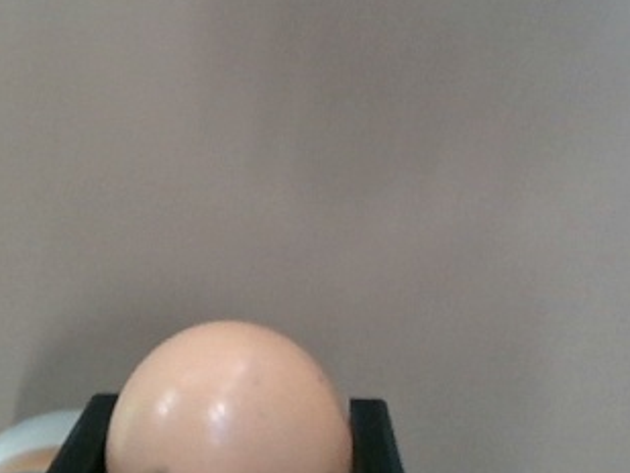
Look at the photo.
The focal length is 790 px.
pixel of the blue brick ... no blue brick in this image
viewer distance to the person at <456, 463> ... not in frame
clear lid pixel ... clear lid not found
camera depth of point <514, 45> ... 23.7 cm
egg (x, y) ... <229, 467>
